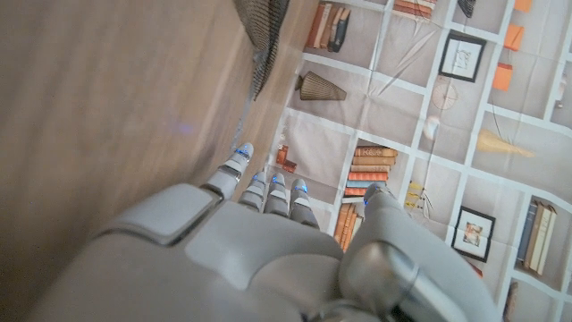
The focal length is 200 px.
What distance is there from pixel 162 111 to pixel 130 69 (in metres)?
0.04

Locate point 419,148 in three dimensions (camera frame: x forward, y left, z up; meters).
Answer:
(0.456, -0.298, 0.043)

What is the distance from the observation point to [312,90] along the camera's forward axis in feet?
1.51

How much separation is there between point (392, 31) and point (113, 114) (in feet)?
1.75

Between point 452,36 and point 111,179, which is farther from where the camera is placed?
point 452,36

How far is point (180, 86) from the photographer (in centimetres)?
14.9

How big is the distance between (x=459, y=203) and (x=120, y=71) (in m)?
0.61

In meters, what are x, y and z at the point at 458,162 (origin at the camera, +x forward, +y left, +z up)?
(0.454, -0.387, 0.012)

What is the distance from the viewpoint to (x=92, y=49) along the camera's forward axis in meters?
0.09

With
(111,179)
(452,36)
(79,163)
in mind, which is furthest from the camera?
(452,36)

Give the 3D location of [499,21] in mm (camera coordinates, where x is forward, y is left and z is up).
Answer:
(433, -456, 294)

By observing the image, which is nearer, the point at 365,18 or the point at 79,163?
the point at 79,163

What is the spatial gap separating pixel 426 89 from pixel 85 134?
0.56m

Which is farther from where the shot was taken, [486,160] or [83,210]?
[486,160]

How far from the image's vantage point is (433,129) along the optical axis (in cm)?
45.2

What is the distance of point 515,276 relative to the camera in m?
0.47

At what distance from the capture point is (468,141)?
451mm

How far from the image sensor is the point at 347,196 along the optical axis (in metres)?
0.47

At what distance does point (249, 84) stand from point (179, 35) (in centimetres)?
15.3

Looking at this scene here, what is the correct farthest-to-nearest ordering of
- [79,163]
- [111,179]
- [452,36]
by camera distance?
1. [452,36]
2. [111,179]
3. [79,163]

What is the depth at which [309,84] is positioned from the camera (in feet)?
1.51

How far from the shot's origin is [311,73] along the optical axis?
460 mm

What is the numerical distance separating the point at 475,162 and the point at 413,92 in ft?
0.67
